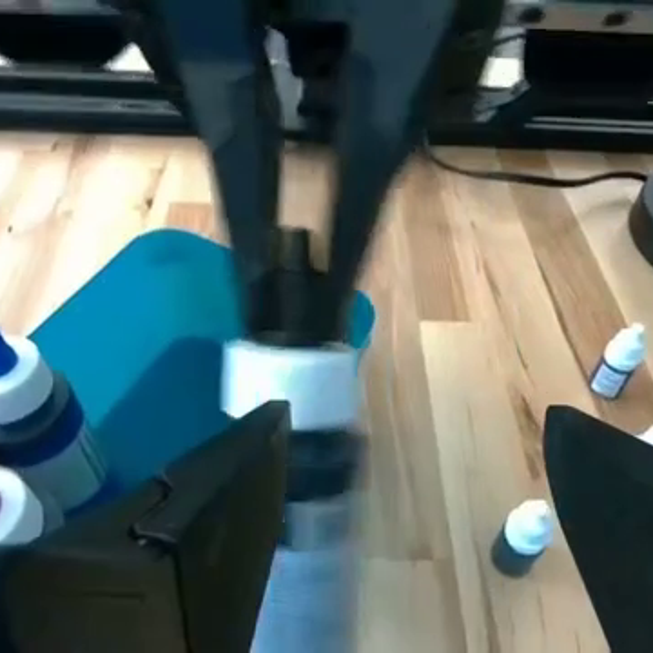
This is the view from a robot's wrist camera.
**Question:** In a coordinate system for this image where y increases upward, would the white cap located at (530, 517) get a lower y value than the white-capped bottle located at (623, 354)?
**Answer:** yes

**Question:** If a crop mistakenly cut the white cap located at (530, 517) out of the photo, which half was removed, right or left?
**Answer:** right

